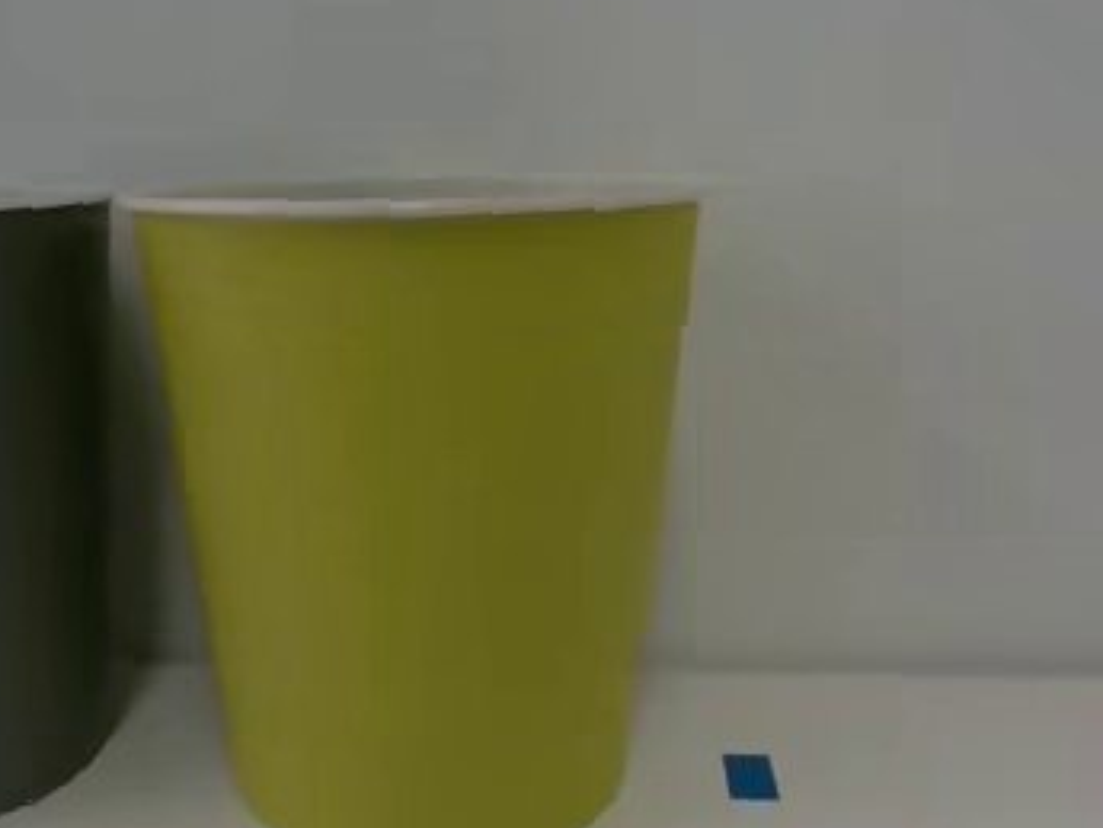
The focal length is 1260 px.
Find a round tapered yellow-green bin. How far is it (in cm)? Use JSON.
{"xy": [423, 500], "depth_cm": 38.7}
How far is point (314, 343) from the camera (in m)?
0.37
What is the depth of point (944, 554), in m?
0.59
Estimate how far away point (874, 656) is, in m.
0.61
